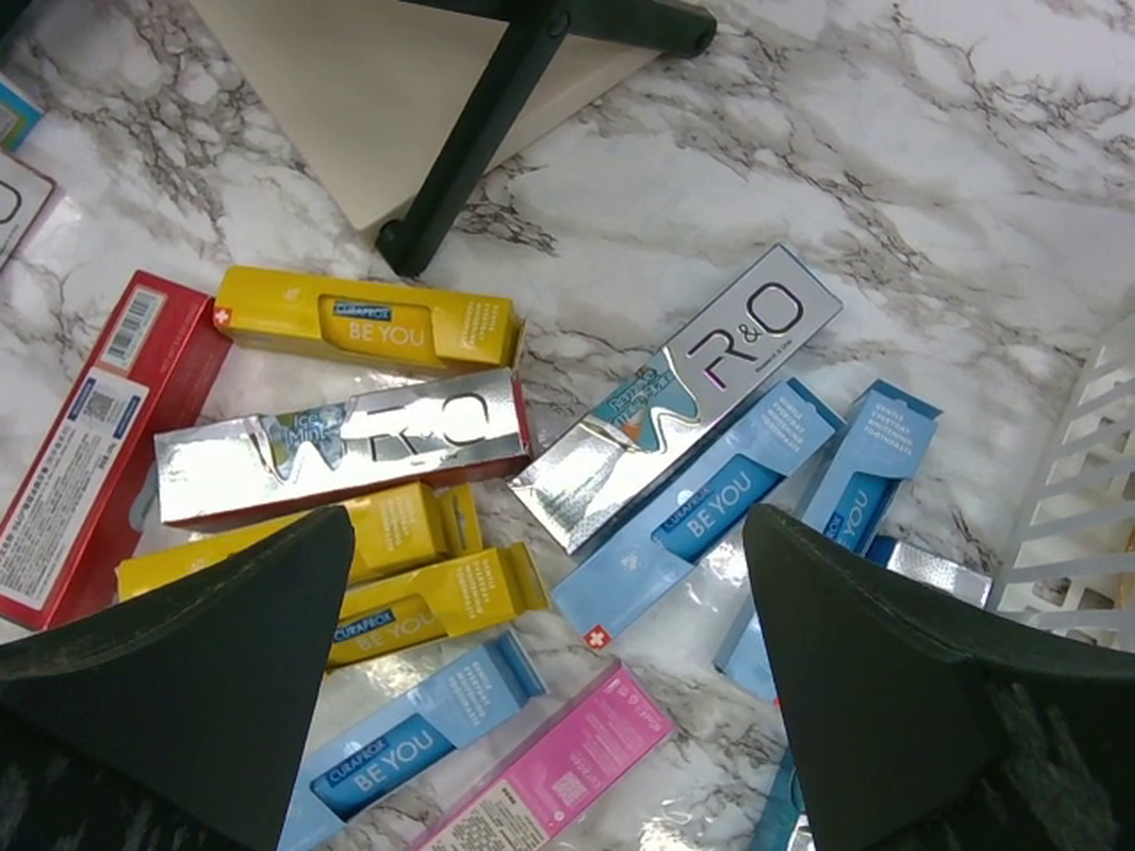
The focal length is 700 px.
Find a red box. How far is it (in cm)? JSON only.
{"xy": [77, 513], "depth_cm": 34.6}
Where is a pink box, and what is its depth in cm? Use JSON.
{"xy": [612, 726], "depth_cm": 32.1}
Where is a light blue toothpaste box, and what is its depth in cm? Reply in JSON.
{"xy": [889, 433], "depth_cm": 34.0}
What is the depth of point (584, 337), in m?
0.392
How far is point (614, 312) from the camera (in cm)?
39.4
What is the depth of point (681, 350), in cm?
34.7
